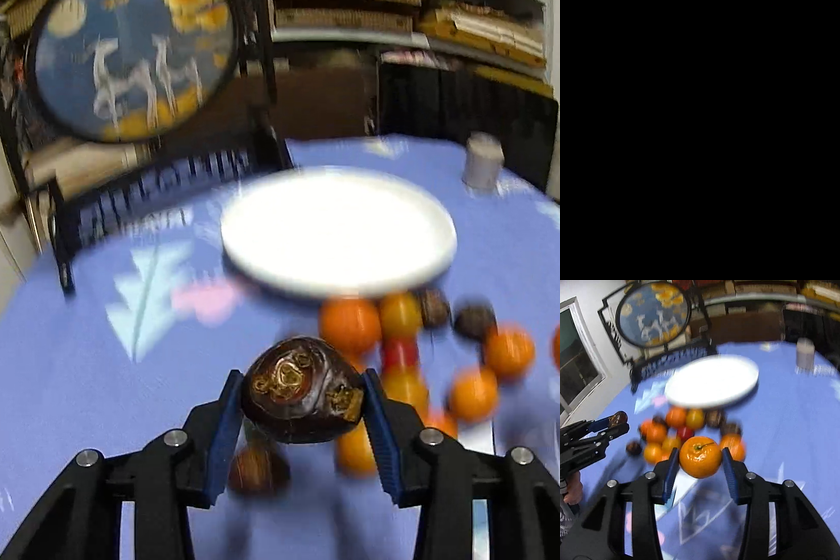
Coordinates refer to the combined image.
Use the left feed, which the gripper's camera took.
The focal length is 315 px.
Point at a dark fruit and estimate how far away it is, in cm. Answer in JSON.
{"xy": [301, 391], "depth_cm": 10.5}
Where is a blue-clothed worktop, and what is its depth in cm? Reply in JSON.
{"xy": [54, 372], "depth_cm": 22.7}
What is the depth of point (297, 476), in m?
0.18
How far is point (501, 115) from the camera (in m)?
0.99
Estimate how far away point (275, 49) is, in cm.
90.9
